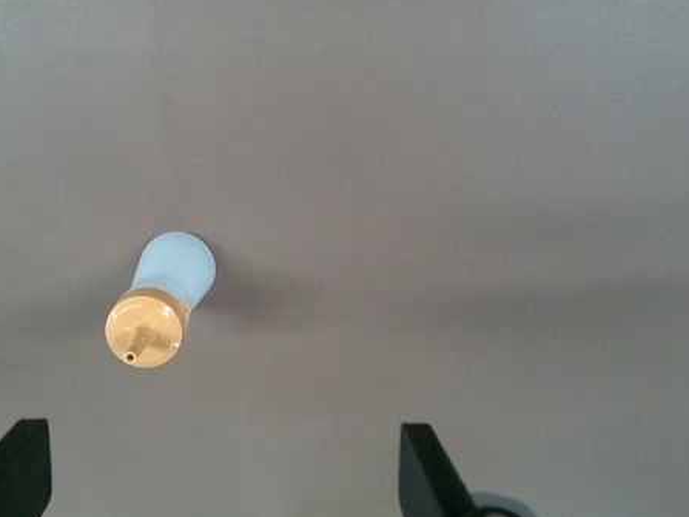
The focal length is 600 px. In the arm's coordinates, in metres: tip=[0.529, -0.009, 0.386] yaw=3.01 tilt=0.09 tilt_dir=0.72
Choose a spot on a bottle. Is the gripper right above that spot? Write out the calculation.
Bottle: at (159, 309)
Where the gripper would land: (278, 205)
Offset right in the image ≈ -0.076 m
Offset up in the image ≈ -0.044 m
Image right, in the arm's axes = (cos(yaw), sin(yaw)) = (cos(3.01), sin(3.01)) = (-0.991, 0.131)
Image up, in the arm's axes = (-sin(yaw), cos(yaw)) = (-0.131, -0.991)
Move = offset right × image right + offset up × image up = -0.076 × (-0.991, 0.131) + (-0.044) × (-0.131, -0.991) = (0.081, 0.034) m
Goal = tip + move = (0.529, -0.009) + (0.081, 0.034) = (0.610, 0.025) m
Length of the move = √(0.081² + 0.034²) = 0.088 m
Lined up (within 0.02 m)? 0.088 ≥ 0.02, so no
